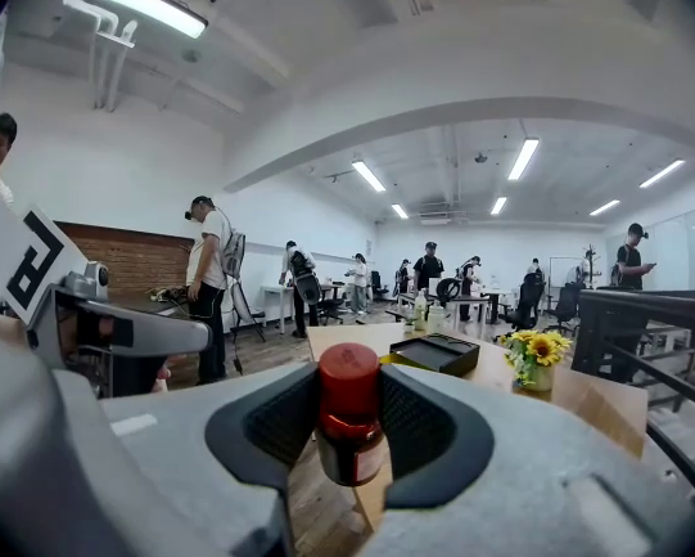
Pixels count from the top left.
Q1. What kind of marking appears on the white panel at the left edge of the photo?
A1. A bold black geometric marking

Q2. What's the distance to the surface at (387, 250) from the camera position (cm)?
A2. 648

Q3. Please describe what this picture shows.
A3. A gripper holds a small red-capped bottle in a white-walled room with tables, yellow flowers and several people standing in the background.

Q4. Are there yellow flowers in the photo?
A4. Yes, there are.

